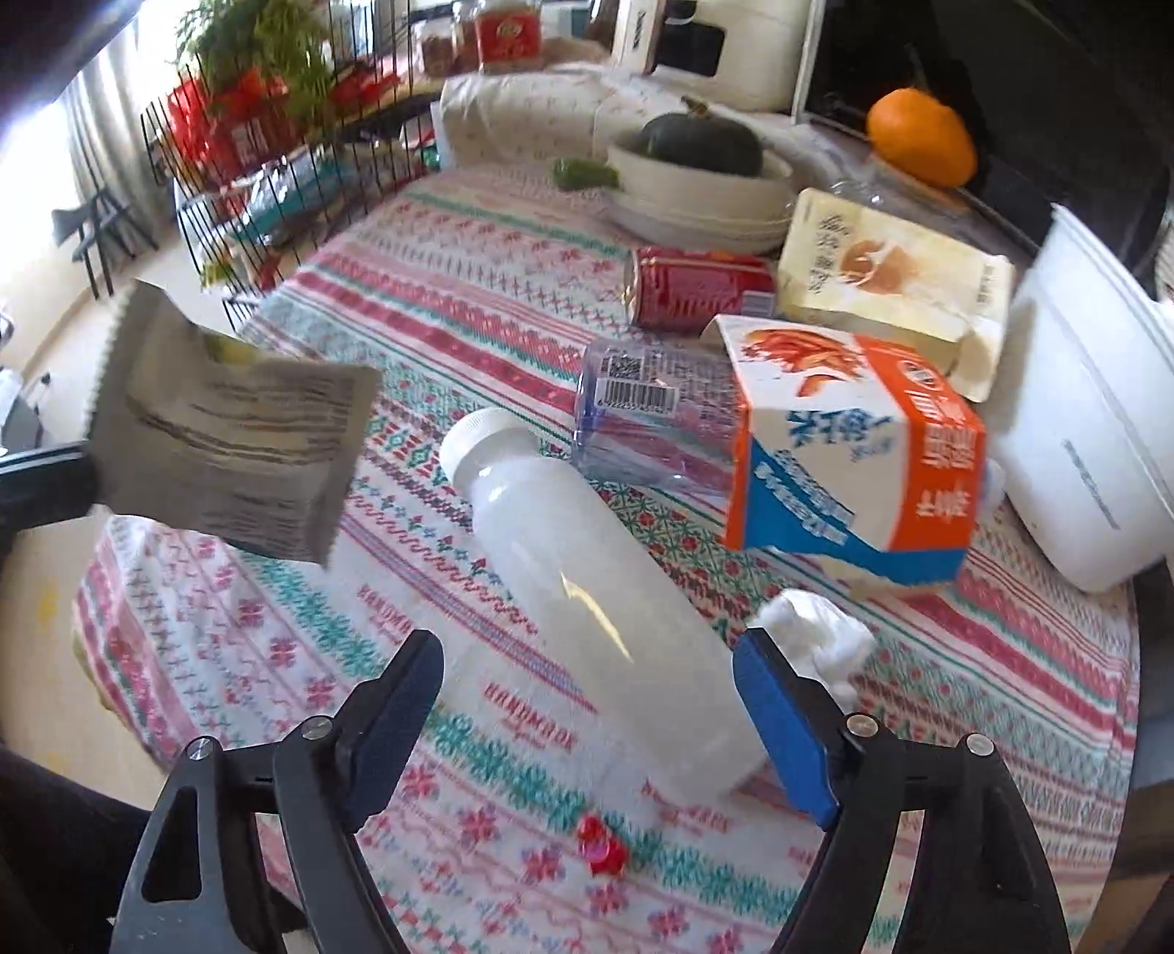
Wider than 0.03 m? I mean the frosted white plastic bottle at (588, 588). Yep.
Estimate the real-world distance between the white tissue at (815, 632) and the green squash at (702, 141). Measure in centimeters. Around 33.3 cm.
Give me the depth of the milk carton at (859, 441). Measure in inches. Around 5.8 in.
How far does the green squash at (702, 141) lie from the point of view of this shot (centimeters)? Around 24.1 cm.
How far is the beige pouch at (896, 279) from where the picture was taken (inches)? Around 7.8 in.
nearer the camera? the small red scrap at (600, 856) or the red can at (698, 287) The small red scrap.
